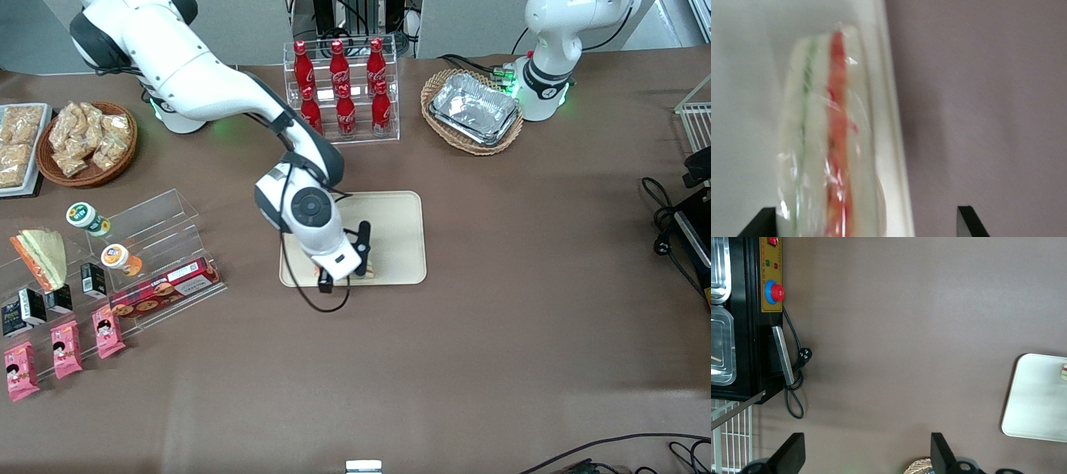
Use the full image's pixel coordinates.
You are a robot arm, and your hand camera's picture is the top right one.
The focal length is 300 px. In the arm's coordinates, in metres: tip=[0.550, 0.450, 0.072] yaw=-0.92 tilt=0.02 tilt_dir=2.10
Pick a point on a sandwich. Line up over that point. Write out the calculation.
Sandwich: at (827, 160)
Going straight down, the gripper lands at: (870, 209)
Offset right in the image ≈ -0.018 m
Offset up in the image ≈ 0.030 m
Image right, in the arm's axes = (cos(yaw), sin(yaw)) = (cos(-0.92), sin(-0.92)) = (0.606, -0.796)
Image up, in the arm's axes = (-sin(yaw), cos(yaw)) = (0.796, 0.606)
Move = offset right × image right + offset up × image up = -0.018 × (0.606, -0.796) + 0.030 × (0.796, 0.606) = (0.013, 0.033) m
Goal = tip + move = (0.550, 0.450) + (0.013, 0.033) = (0.563, 0.483) m
Distance to move = √(0.013² + 0.033²) = 0.035 m
Lined up to begin with (within 0.02 m)? 0.035 ≥ 0.02, so no
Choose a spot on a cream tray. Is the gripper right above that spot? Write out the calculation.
Cream tray: at (713, 34)
Going straight down, the gripper lands at: (870, 209)
Offset right in the image ≈ -0.120 m
Offset up in the image ≈ 0.099 m
Image right, in the arm's axes = (cos(yaw), sin(yaw)) = (cos(-0.92), sin(-0.92)) = (0.606, -0.796)
Image up, in the arm's axes = (-sin(yaw), cos(yaw)) = (0.796, 0.606)
Move = offset right × image right + offset up × image up = -0.120 × (0.606, -0.796) + 0.099 × (0.796, 0.606) = (0.006, 0.156) m
Goal = tip + move = (0.550, 0.450) + (0.006, 0.156) = (0.556, 0.606) m
Distance to move = √(0.006² + 0.156²) = 0.156 m
Lined up (within 0.02 m)? 0.156 ≥ 0.02, so no
